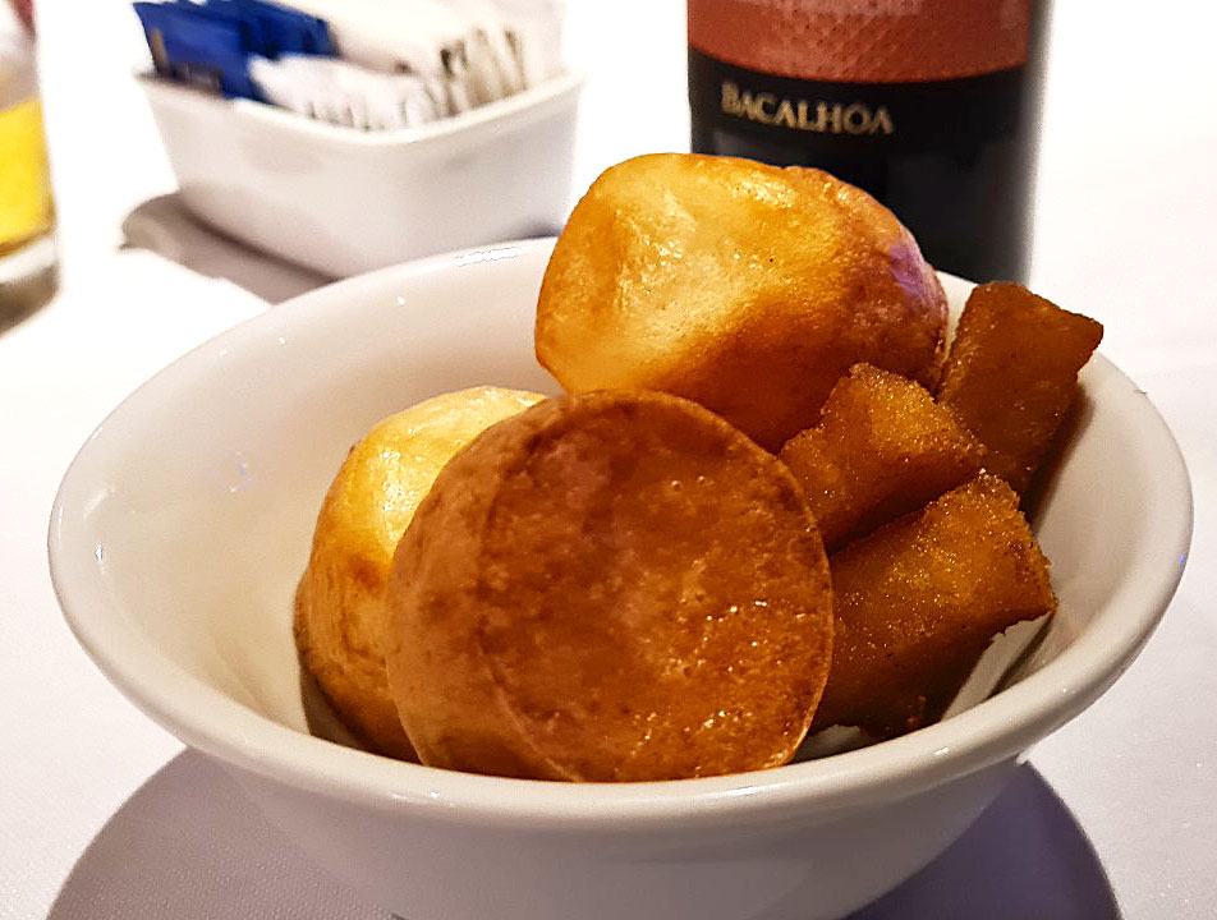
Query: What is the direct line distance between the golden bread roll located at column 611, row 599 and the white ceramic bowl located at column 370, row 175? Roughly is fine. Tell me briefly.
Result: It's about 0.20m.
Query: From the camera, how far is the bowl rim located at column 646, row 797? Roughly is fine. Tell me briefly.
Result: It's about 0.22m away.
Query: I'm wondering how far the surface at column 474, row 311 is from the bowl rim located at column 646, row 797. Roughly is fine. Tell me briefly.
Result: Approximately 0.12m.
Query: Answer this for the image: the golden bread roll located at column 611, row 599 closer to the camera than the white ceramic bowl located at column 370, row 175? (yes/no)
Result: Yes.
Query: The surface at column 270, row 527: more than 0.2m from the lens or not? (yes/no)
Result: Yes.
Query: Can you tell how far the surface at column 474, row 311 is from the camera? Roughly is fine. Tell me briefly.
Result: I'd estimate 0.32m.
Query: In this photo, does the surface at column 1181, row 759 lie less than 0.2m from the point the shot was taken from? (yes/no)
Result: No.
Query: What distance is the surface at column 880, row 484 from the camera at? Roughly is fine. Tell me briefly.
Result: I'd say 0.27m.
